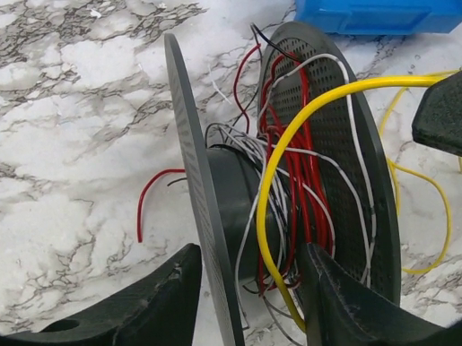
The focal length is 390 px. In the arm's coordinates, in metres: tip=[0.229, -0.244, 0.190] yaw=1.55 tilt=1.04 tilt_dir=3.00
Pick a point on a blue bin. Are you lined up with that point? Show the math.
Blue bin: at (345, 8)
Where the gripper would land if it went straight down: (216, 258)
Gap right in the picture: about 0.093 m
Gap up in the picture: about 0.197 m
Picture right, in the arm's axes = (cos(yaw), sin(yaw)) = (cos(1.55), sin(1.55)) = (0.021, 1.000)
Picture up, in the arm's axes = (-sin(yaw), cos(yaw)) = (-1.000, 0.021)
Move = gap right * picture right + gap up * picture up = 0.093 * (0.021, 1.000) + 0.197 * (-1.000, 0.021) = (-0.195, 0.097) m
Goal = tip + move = (0.229, -0.244) + (-0.195, 0.097) = (0.034, -0.147) m
Distance to move = sqrt((-0.195)^2 + 0.097^2) = 0.218 m
Lined up (within 0.02 m)? 0.218 >= 0.02, so no
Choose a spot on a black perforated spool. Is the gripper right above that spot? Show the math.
Black perforated spool: at (335, 136)
Where the gripper would land if it went straight down: (216, 258)
Gap right in the picture: about 0.040 m
Gap up in the picture: about 0.053 m
Picture right, in the arm's axes = (cos(yaw), sin(yaw)) = (cos(1.55), sin(1.55)) = (0.021, 1.000)
Picture up, in the arm's axes = (-sin(yaw), cos(yaw)) = (-1.000, 0.021)
Move = gap right * picture right + gap up * picture up = 0.040 * (0.021, 1.000) + 0.053 * (-1.000, 0.021) = (-0.052, 0.041) m
Goal = tip + move = (0.229, -0.244) + (-0.052, 0.041) = (0.177, -0.203) m
Distance to move = sqrt((-0.052)^2 + 0.041^2) = 0.066 m
Lined up (within 0.02 m)? 0.066 >= 0.02, so no
